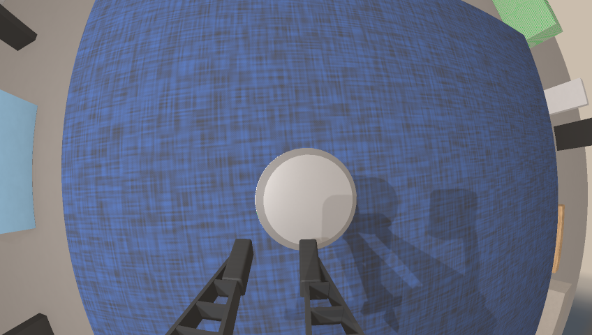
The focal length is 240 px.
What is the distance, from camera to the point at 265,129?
9.82 inches

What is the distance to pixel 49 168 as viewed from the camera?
72.6cm

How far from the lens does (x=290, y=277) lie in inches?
9.49

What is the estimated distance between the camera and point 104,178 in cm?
21.6

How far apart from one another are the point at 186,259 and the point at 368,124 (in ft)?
0.842

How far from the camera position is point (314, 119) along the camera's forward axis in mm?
258

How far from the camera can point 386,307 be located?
255 millimetres

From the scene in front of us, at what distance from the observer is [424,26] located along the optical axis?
0.301 m

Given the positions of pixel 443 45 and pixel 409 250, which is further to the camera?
pixel 443 45

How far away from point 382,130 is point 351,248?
14.3cm

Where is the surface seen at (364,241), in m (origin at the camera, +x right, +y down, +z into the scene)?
(0.079, 0.086, 0.257)

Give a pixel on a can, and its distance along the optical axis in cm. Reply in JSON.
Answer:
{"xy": [306, 197], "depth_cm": 11.5}

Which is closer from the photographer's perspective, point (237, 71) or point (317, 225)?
point (317, 225)

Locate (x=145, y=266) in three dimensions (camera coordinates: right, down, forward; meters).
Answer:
(-0.171, 0.112, 0.217)

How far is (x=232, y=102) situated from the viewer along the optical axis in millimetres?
246

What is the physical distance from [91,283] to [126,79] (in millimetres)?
266

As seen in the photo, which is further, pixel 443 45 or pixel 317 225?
pixel 443 45

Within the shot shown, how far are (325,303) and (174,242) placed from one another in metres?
0.185
